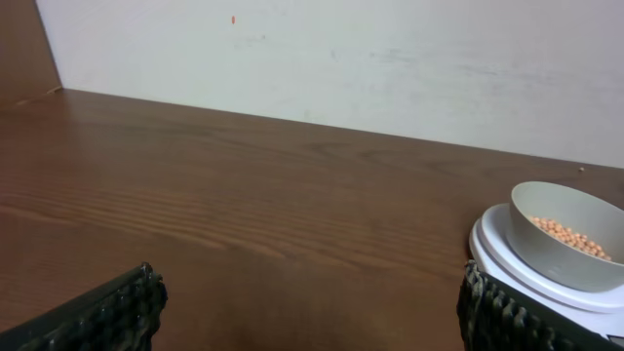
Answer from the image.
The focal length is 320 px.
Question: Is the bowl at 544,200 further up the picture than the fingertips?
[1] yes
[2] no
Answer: [1] yes

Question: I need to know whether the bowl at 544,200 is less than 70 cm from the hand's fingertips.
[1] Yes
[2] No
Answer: [1] Yes

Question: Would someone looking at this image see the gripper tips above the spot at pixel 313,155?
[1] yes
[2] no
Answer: [2] no

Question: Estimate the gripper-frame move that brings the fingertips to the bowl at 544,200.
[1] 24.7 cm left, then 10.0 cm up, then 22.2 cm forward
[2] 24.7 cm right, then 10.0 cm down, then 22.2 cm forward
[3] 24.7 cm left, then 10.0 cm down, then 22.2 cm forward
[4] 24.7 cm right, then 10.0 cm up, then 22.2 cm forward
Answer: [2] 24.7 cm right, then 10.0 cm down, then 22.2 cm forward

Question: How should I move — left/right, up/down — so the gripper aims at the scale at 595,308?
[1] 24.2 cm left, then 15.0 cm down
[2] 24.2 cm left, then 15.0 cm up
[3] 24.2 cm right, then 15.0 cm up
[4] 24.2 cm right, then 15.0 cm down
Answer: [4] 24.2 cm right, then 15.0 cm down

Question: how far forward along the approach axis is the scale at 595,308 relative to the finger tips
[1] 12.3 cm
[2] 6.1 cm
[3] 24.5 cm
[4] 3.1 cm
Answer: [1] 12.3 cm

